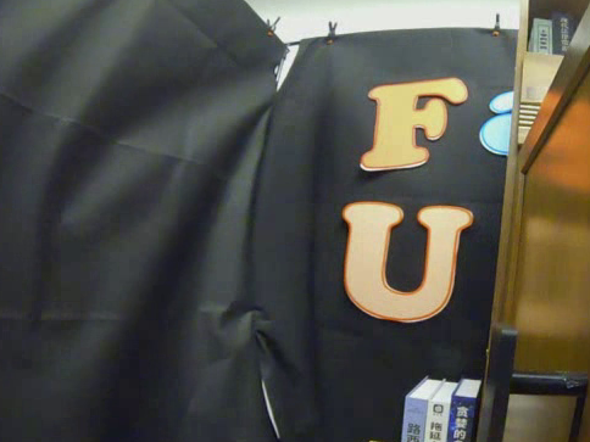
Which is nearer to us in this shot, the point at <200, 219> or the point at <354, 5>?
The point at <200, 219>, by the look of it.
Tell me how far into the scene the point at <224, 145> sits, measured from the camera. Roughly is fine.
Close to 101cm.
please estimate depth for the point at <142, 239>
Roughly is fine.
Roughly 81cm.
